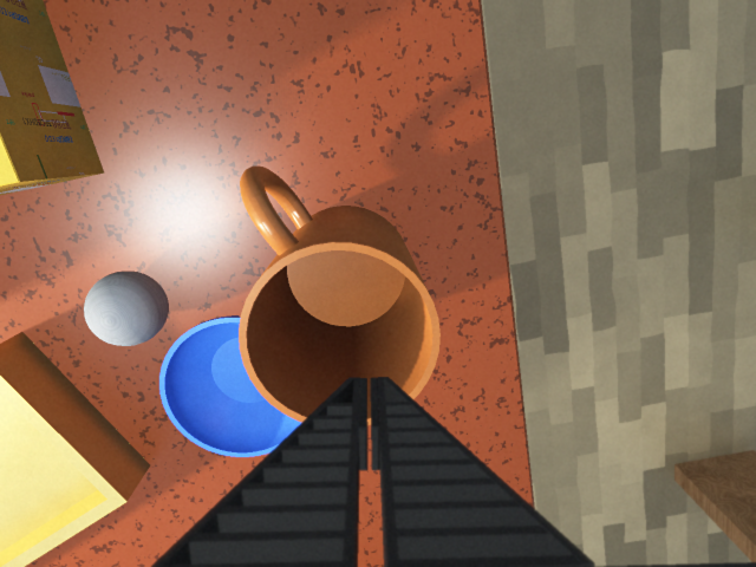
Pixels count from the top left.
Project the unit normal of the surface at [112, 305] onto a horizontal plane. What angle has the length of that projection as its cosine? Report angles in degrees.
66

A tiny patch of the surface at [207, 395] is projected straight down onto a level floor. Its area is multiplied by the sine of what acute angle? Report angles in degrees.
50

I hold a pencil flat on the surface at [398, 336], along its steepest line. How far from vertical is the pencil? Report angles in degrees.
0

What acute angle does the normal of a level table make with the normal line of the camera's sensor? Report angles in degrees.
16

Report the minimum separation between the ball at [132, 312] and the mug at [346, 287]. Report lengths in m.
0.065

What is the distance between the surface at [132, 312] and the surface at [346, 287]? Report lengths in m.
0.118

